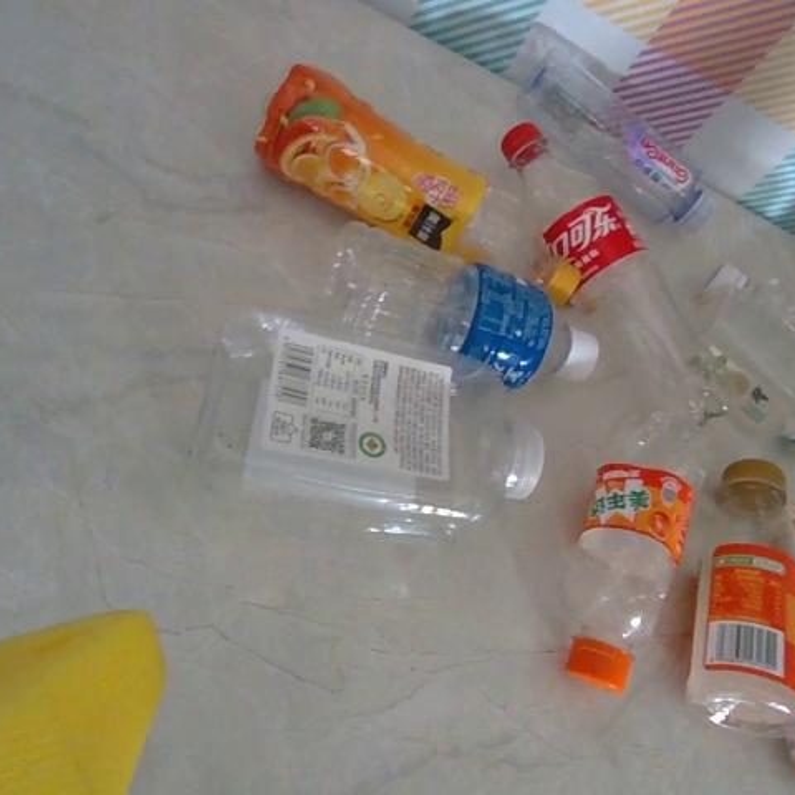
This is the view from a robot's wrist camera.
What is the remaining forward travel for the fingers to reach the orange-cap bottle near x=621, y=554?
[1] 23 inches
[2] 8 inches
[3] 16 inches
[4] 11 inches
[2] 8 inches
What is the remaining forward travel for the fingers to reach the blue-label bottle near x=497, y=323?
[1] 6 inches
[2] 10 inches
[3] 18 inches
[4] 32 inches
[2] 10 inches
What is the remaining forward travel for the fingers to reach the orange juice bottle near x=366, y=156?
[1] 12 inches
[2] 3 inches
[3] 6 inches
[1] 12 inches
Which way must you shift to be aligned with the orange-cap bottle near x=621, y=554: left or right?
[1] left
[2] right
[2] right
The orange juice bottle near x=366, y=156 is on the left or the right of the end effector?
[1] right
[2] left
[2] left
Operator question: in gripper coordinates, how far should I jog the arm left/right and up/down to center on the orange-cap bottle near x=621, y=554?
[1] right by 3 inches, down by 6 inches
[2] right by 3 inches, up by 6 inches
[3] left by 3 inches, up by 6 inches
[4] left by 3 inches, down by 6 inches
[1] right by 3 inches, down by 6 inches
